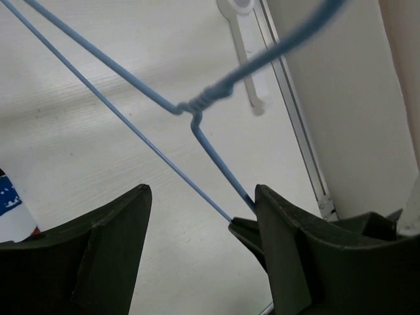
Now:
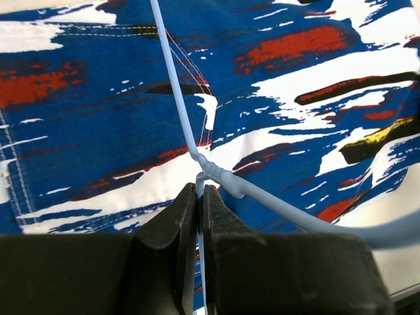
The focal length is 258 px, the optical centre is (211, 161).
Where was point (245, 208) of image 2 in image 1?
out of view
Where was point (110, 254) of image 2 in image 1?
on the gripper
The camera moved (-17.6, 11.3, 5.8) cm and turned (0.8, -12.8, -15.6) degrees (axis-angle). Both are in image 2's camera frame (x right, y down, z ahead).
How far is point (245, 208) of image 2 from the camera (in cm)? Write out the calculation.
Match in image 1: out of view, so can't triangulate
Depth by eye: about 21.5 cm
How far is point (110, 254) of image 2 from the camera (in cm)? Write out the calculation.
Match in image 1: it moves with the camera, so can't triangulate
Depth by eye: about 3.3 cm
